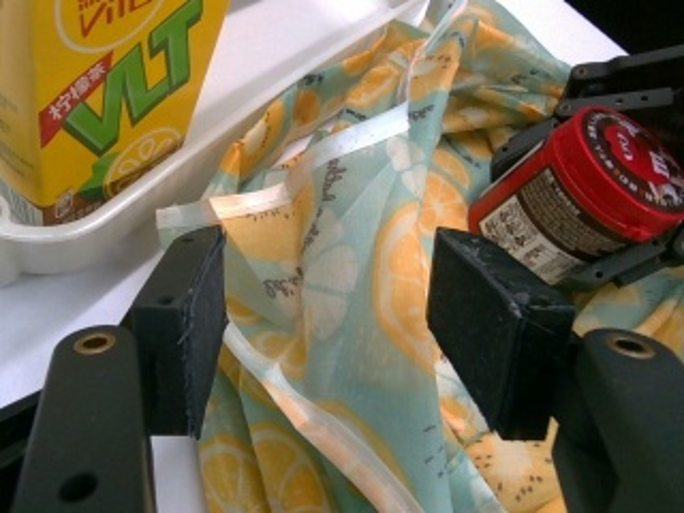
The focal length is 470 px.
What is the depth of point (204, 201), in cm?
14.4
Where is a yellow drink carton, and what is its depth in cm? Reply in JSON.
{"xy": [80, 71], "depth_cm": 11.2}
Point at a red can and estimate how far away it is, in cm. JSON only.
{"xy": [595, 193], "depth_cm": 18.0}
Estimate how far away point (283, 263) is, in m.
0.143
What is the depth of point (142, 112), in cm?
14.7
